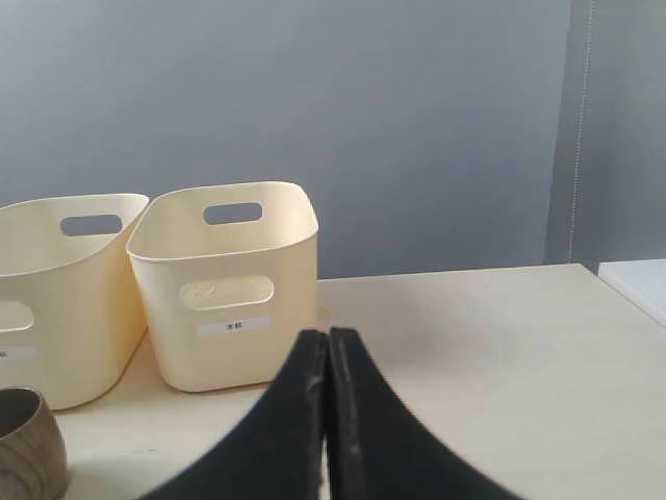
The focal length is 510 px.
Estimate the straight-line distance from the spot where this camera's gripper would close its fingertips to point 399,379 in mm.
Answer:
390

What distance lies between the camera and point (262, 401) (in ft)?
0.277

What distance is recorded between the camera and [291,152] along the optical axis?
3.122 ft

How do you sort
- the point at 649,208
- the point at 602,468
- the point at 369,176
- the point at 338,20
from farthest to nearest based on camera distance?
the point at 369,176
the point at 338,20
the point at 649,208
the point at 602,468

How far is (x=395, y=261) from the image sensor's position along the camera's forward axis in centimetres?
102.8

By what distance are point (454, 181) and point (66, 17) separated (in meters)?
0.733

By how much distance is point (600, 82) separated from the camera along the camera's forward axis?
82.2 centimetres

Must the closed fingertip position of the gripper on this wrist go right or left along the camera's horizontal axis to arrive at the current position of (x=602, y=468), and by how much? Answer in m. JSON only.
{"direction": "right", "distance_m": 0.198}

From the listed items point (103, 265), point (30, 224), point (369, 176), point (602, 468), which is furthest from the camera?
point (369, 176)

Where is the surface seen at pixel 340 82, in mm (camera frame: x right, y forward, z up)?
(17, 911, 258)

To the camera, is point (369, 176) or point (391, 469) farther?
point (369, 176)

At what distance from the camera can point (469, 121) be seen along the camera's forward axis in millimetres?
933

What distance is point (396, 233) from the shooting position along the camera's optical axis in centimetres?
100.7

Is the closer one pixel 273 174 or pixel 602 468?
pixel 602 468

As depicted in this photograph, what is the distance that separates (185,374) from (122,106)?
612mm

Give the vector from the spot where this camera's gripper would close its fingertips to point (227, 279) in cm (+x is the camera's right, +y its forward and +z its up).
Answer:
(-8.8, 32.0, -1.2)

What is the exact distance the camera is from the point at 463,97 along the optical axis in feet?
3.016

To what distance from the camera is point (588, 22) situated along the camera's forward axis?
82.6 centimetres

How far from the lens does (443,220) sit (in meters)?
0.998

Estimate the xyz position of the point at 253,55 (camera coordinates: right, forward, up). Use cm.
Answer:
(-13.5, 89.5, 30.0)

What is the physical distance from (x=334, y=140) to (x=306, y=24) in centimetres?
20.2

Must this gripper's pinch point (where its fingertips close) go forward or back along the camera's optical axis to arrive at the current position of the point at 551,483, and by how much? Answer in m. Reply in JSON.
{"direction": "forward", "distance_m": 0.247}

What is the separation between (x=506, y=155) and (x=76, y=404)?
793 millimetres

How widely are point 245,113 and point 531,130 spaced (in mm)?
520

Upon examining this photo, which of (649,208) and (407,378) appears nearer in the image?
(407,378)

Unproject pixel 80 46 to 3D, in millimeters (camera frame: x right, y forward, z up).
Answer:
(-427, 882, 310)

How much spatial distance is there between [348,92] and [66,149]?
20.50 inches
